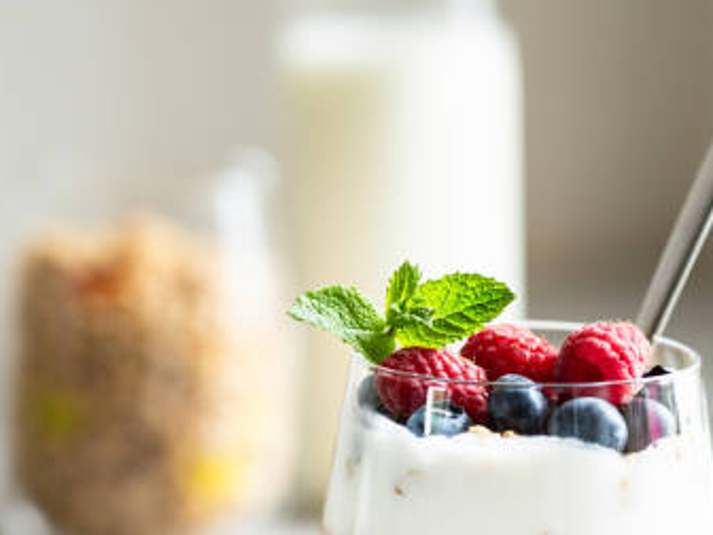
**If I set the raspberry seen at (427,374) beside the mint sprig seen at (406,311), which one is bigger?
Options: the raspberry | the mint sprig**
the mint sprig

